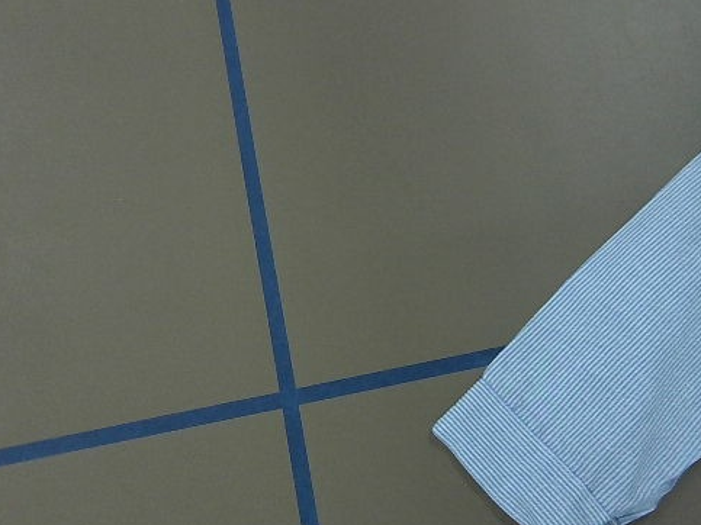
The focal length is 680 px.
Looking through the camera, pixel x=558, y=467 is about 15.1 in away.
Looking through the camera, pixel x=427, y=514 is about 15.2 in away.
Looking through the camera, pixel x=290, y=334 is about 16.5 in away.
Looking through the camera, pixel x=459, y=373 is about 16.1 in away.
